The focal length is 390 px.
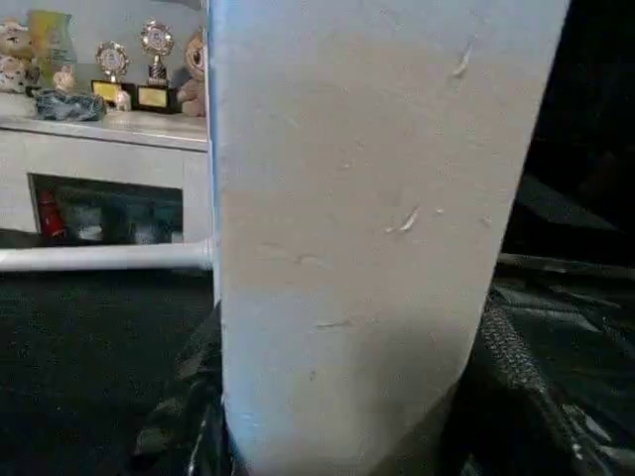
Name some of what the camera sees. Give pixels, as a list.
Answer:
- white panel [347,227]

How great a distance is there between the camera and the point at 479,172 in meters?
0.056
